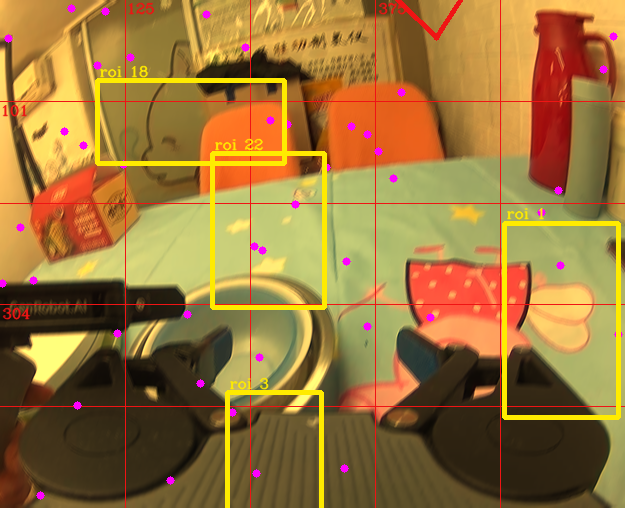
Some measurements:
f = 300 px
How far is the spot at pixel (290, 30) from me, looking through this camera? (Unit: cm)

108.3 cm

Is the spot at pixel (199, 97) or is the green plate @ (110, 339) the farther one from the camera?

the spot at pixel (199, 97)

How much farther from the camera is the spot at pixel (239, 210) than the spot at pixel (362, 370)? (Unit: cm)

28.2 cm

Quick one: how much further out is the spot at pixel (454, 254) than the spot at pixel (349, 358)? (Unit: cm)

7.9 cm

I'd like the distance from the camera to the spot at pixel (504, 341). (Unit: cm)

17.6 cm

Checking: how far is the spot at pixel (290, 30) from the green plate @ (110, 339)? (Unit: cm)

138.0 cm

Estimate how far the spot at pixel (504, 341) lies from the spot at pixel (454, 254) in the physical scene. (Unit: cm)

11.5 cm

